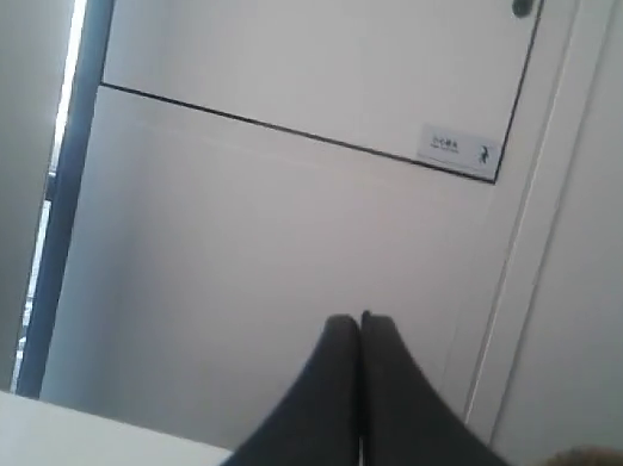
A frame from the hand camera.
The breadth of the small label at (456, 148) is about 74 millimetres.
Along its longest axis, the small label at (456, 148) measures 156 millimetres.
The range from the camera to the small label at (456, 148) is 1143 millimetres.
